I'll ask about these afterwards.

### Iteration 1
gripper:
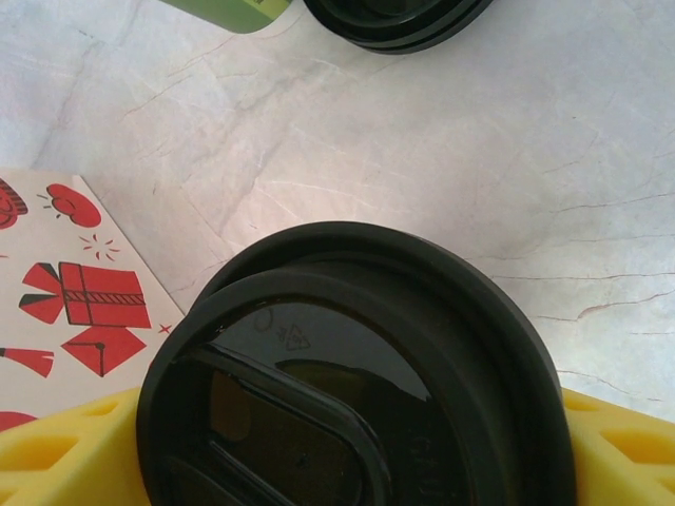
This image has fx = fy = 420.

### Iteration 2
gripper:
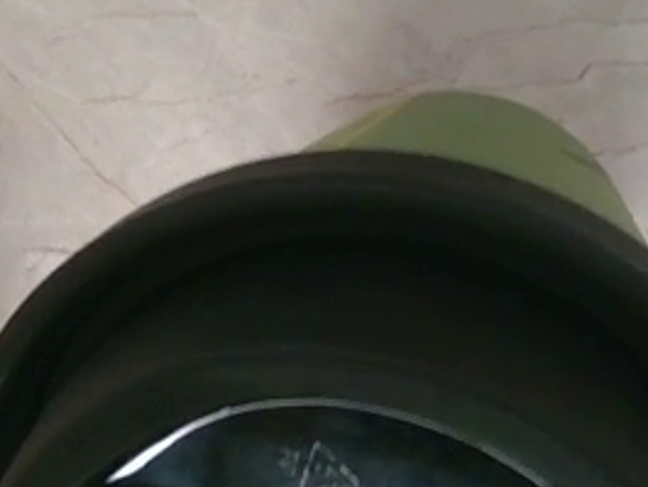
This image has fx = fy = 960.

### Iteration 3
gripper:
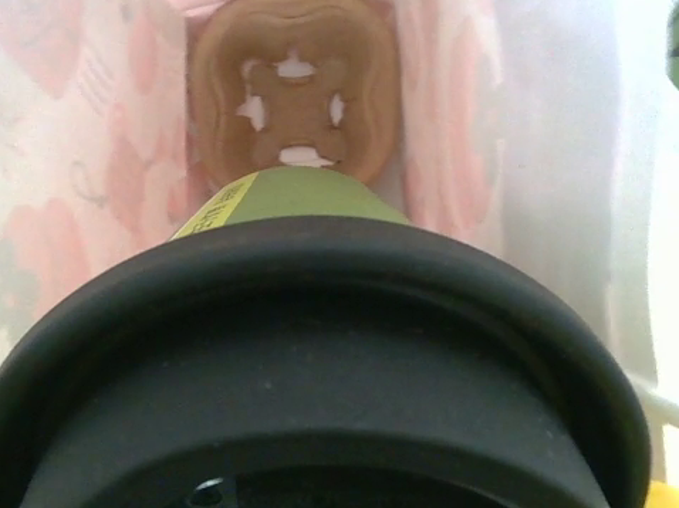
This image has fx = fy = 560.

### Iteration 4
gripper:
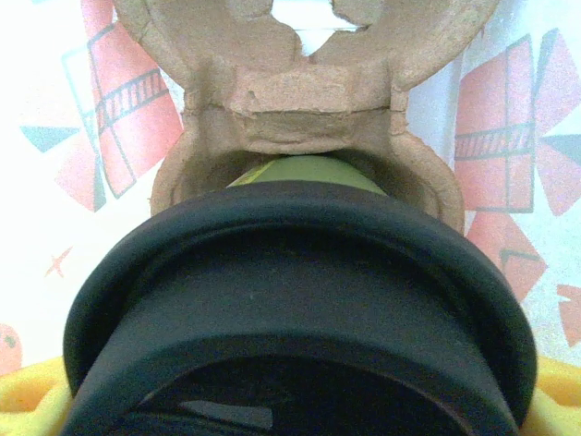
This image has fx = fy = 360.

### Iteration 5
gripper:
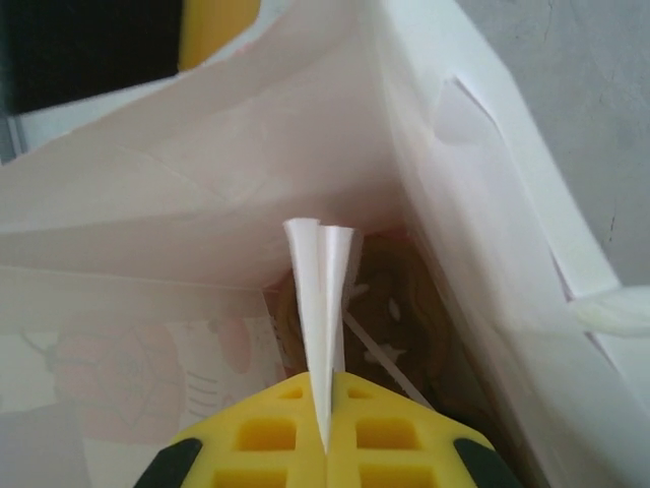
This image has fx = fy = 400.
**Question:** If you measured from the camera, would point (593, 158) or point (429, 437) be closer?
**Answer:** Point (429, 437)

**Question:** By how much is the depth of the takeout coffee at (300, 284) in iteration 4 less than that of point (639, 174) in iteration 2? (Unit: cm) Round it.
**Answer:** 13 cm

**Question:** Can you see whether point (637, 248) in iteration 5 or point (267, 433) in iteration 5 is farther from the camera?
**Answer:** Point (637, 248) in iteration 5

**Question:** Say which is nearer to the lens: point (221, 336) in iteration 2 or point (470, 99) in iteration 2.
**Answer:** Point (221, 336) in iteration 2

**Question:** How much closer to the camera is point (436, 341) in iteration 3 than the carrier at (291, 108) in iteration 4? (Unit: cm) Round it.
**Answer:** 5 cm

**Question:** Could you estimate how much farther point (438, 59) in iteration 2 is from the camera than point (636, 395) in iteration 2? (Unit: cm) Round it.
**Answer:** 10 cm

